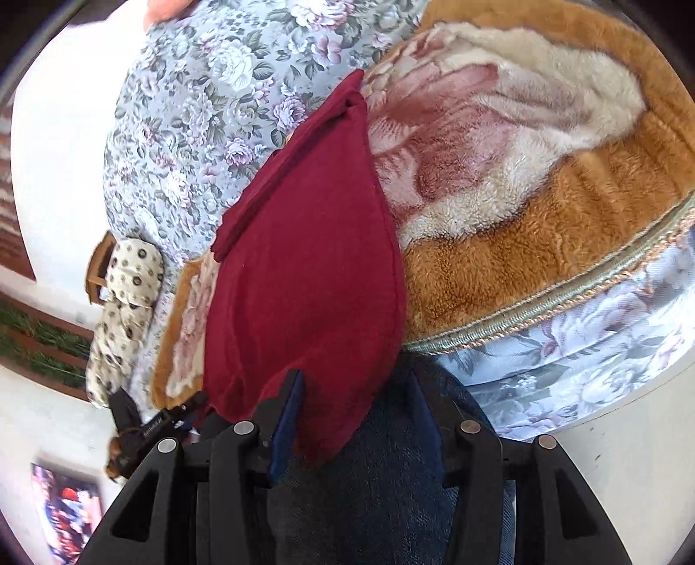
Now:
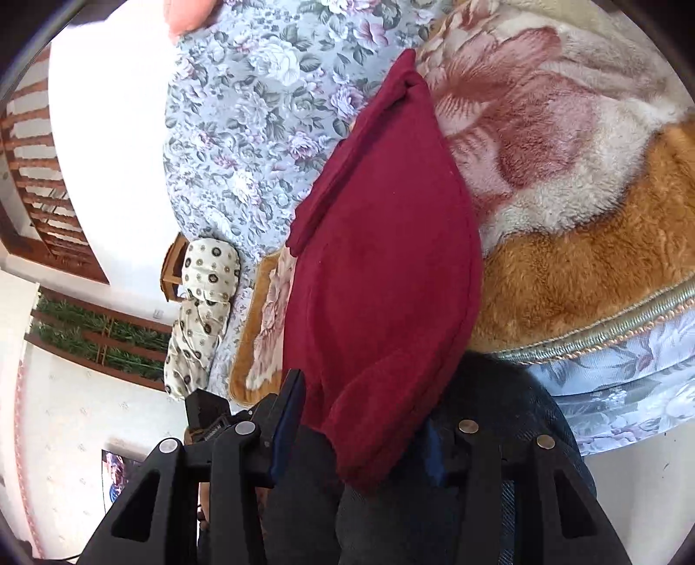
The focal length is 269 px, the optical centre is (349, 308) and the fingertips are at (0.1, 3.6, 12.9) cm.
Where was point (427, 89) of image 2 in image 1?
[365, 109]
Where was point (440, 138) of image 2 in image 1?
[368, 155]
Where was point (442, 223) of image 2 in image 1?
[357, 230]
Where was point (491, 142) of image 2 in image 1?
[412, 161]
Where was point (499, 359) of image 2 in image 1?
[409, 351]
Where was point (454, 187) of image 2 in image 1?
[374, 200]
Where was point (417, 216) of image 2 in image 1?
[336, 225]
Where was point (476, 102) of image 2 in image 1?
[406, 126]
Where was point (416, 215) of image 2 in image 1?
[335, 224]
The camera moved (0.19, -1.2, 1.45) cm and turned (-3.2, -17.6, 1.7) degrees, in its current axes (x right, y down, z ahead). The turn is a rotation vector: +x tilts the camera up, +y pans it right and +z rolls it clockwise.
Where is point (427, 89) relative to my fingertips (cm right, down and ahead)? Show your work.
Same point in image 1: (365, 109)
Lens distortion: too large to triangulate
Estimated depth ≈ 18.8 cm
Right of the camera ≈ 7.6 cm
Down from the camera ≈ -21.4 cm
From the fingertips = (right, down, depth) - fingertips = (7.6, -21.4, 18.8) - (0.1, 3.6, 12.9) = (7.5, -25.0, 5.9) cm
Would the fingertips close on that exact spot? no
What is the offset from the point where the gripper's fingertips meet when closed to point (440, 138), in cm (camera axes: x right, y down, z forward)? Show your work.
Same point in image 1: (368, 155)
Lens distortion: too large to triangulate
Estimated depth ≈ 15.7 cm
Right of the camera ≈ 6.5 cm
Down from the camera ≈ -12.3 cm
From the fingertips = (right, down, depth) - fingertips = (6.5, -12.3, 15.7) - (0.1, 3.6, 12.9) = (6.4, -15.9, 2.8) cm
Would the fingertips close on that exact spot? no
